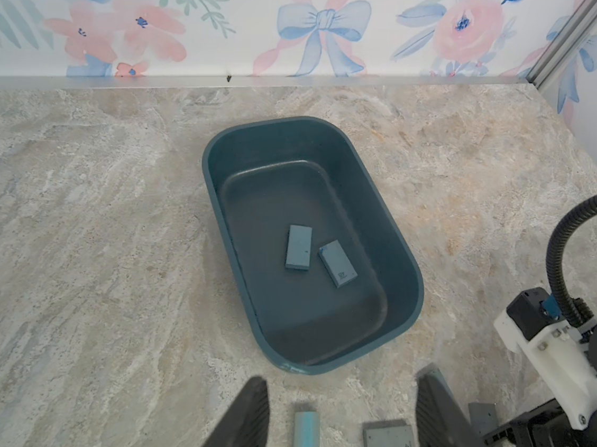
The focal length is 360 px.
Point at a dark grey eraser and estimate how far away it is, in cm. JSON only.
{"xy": [297, 255], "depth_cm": 37.1}
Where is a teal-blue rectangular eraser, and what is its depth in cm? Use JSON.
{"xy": [308, 421], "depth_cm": 29.5}
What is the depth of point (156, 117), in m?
0.436
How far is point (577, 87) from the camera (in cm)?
71.7
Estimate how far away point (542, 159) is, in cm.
60.5
